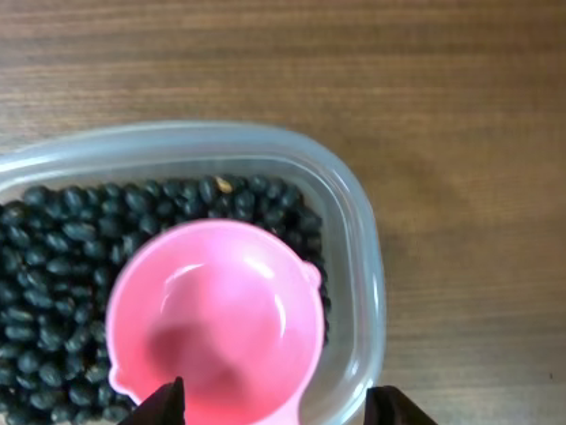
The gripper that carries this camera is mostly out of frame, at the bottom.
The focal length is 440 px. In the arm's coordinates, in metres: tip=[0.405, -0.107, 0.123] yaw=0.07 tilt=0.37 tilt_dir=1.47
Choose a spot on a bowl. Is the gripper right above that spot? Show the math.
Bowl: at (181, 149)
Going straight down, the gripper lands at: (265, 295)
Gap right in the picture ≈ -0.030 m
Gap up in the picture ≈ 0.062 m
Picture right, in the arm's axes = (cos(yaw), sin(yaw)) = (cos(0.07), sin(0.07)) = (0.998, 0.070)
Picture up, in the arm's axes = (-sin(yaw), cos(yaw)) = (-0.070, 0.998)
Move = gap right × picture right + gap up × picture up = -0.030 × (0.998, 0.070) + 0.062 × (-0.070, 0.998) = (-0.034, 0.060) m
New position = tip + move = (0.405, -0.107) + (-0.034, 0.060) = (0.371, -0.047) m
Length of the move = √((-0.034)² + 0.060²) = 0.069 m
Lined up (within 0.02 m)? 0.069 ≥ 0.02, so no
